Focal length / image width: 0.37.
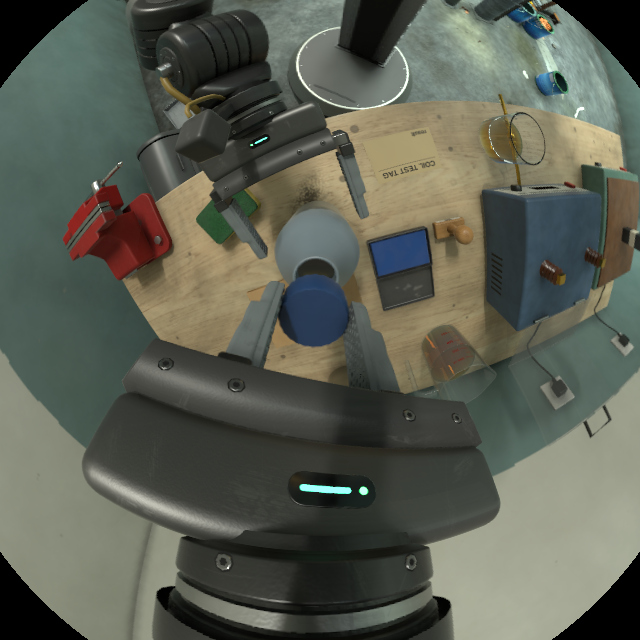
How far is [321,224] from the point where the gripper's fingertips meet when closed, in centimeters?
8.7

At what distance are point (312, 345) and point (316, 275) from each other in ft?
0.14

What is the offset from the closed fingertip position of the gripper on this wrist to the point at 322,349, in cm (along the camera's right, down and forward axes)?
(0.9, 7.3, 36.0)

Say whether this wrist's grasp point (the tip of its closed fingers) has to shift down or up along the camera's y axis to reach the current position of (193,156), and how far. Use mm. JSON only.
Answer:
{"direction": "up", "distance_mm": 86}

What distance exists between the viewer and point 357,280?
0.42 meters

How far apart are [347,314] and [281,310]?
0.04 meters

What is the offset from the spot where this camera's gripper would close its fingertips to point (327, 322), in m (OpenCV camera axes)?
(0.008, 0.011, -0.012)

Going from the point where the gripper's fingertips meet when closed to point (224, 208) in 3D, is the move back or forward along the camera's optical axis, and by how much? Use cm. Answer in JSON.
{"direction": "forward", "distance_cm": 4.9}

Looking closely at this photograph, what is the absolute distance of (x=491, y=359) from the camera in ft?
1.78

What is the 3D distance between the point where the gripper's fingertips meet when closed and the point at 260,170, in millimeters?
127

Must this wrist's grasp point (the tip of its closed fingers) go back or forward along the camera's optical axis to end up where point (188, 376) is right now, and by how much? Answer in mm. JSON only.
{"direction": "back", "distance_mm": 99}

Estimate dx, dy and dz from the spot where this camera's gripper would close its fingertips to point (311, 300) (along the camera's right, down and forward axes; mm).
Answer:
(-1, -1, -20)

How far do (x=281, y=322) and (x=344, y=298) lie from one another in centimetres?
4.0

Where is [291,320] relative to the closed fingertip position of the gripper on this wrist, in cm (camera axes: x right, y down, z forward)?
(-1.3, 1.0, -1.3)

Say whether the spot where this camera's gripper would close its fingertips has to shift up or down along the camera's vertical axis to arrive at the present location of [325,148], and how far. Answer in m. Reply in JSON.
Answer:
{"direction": "up", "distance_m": 0.132}

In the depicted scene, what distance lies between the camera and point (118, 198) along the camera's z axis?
0.28m

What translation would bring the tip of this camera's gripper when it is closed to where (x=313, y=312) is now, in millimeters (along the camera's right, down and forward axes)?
(0, 5, -16)

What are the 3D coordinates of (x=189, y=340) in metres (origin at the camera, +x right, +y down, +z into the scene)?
(-0.308, 0.048, 0.503)

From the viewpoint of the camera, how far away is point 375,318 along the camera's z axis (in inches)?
18.47

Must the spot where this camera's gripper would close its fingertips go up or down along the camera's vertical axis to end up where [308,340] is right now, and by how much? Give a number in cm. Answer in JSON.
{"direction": "down", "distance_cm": 2.2}
